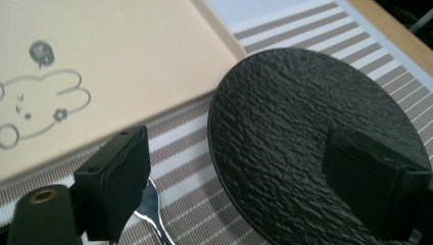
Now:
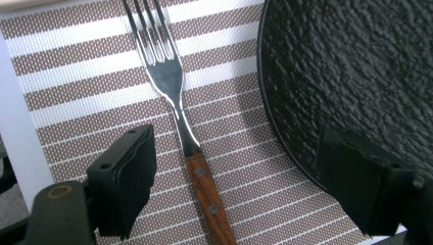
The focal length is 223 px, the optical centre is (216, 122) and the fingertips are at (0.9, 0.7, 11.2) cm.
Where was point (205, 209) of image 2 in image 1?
out of view
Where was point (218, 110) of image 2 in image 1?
[195, 217]
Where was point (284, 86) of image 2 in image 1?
[242, 179]
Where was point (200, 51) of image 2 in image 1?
[169, 172]
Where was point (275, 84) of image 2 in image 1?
[234, 180]
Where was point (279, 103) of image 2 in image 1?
[243, 195]
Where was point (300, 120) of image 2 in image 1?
[266, 204]
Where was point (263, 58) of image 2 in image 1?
[218, 163]
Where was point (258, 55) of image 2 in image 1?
[214, 162]
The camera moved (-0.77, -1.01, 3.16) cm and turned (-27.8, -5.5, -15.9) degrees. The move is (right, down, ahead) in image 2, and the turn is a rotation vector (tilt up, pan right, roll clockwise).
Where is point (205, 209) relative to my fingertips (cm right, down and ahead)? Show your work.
Same point in image 1: out of view, so can't triangulate
Depth ~ 15.2 cm
Right of the camera = (x - centre x) * depth / focal length = (205 - 216) * 15.2 / 223 = -0.7 cm
Down from the camera = (y - centre y) * depth / focal length = (209 - 122) * 15.2 / 223 = 5.9 cm
Offset = (right, down, depth) - fingertips = (-0.7, 5.9, 15.2) - (0.9, 0.7, 11.2) = (-1.6, 5.2, 4.0) cm
Between the fingers? no
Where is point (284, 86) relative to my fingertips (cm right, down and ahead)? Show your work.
Same point in image 1: (242, 179)
Lens distortion: small
Without the rotation = (242, 179) rotated by (27.8, 5.5, 15.9) degrees = (262, 78)
Shift in x = 262 - 284 = -22 px
Pixels from centre = 262 - 216 = 46 px
Depth = (focal length * move right - pixels from centre * move ahead) / shift = (223 * (-0.77) - 46 * 3.16) / (-22) = (-171.71 - 145.36) / (-22) = -317.07 / (-22) = 14.4 cm
Right of the camera = (x - centre x) * depth / focal length = (284 - 216) * 14.4 / 223 = 4.4 cm
Down from the camera = (y - centre y) * depth / focal length = (86 - 122) * 14.4 / 223 = -2.3 cm
Offset = (right, down, depth) - fingertips = (4.4, -2.3, 14.4) - (0.9, 0.7, 11.2) = (3.5, -3.0, 3.2) cm
Between the fingers? no
